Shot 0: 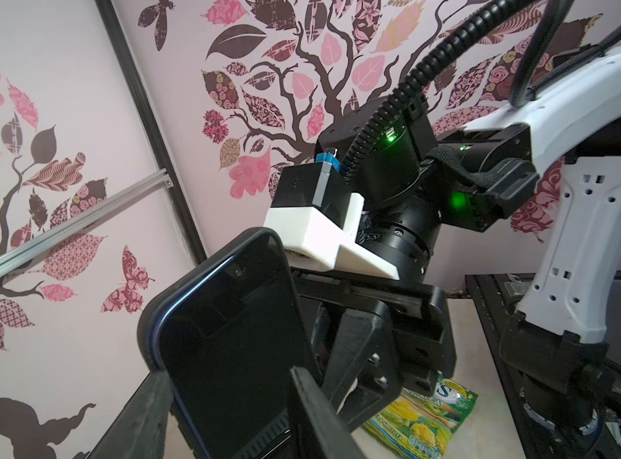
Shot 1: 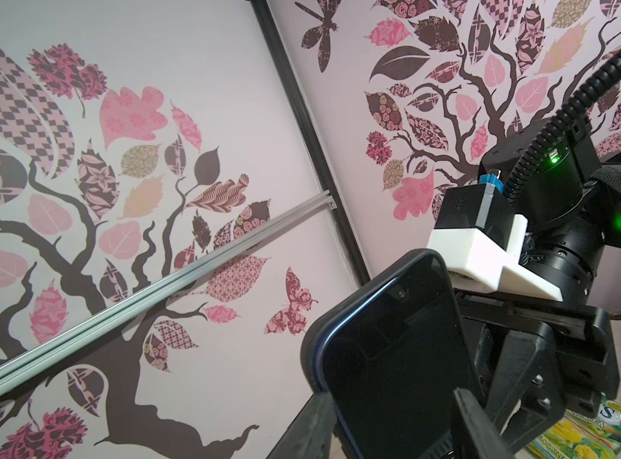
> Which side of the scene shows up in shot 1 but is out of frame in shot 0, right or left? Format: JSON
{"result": "left"}
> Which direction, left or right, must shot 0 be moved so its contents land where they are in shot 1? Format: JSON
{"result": "right"}
